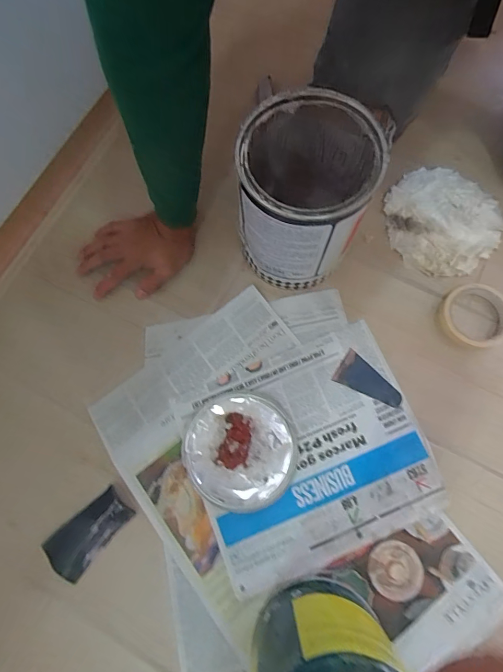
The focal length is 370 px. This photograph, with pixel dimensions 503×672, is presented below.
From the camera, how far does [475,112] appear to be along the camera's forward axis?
2.151 ft

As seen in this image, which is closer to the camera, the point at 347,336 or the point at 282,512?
the point at 282,512

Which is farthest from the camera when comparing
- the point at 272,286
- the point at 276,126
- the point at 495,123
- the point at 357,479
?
the point at 495,123

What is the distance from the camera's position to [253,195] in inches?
15.21

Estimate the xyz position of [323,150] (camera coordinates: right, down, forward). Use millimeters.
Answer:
(97, -250, 502)

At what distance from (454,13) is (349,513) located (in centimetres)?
61.5

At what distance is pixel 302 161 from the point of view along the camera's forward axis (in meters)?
0.527

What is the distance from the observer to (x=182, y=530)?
49.8 cm

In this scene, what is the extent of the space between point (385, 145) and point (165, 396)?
0.417 meters

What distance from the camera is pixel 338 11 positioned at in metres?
0.476

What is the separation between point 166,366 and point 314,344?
218mm

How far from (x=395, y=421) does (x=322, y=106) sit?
16.08 inches

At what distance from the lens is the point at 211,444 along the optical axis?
1.705 ft

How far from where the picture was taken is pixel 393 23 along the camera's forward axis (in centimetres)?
44.6

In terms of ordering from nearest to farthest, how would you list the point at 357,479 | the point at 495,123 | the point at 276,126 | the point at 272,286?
the point at 276,126
the point at 357,479
the point at 272,286
the point at 495,123

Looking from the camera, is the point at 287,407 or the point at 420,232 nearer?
the point at 287,407

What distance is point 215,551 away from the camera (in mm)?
494

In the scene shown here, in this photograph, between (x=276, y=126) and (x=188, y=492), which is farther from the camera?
(x=188, y=492)

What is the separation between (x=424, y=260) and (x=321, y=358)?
216 mm

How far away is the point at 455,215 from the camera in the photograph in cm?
56.7

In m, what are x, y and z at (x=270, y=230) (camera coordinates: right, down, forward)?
(0.021, -0.120, 0.424)

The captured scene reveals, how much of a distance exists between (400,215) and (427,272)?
10.0 cm

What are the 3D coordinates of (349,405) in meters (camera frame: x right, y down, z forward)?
(0.137, 0.096, 0.526)
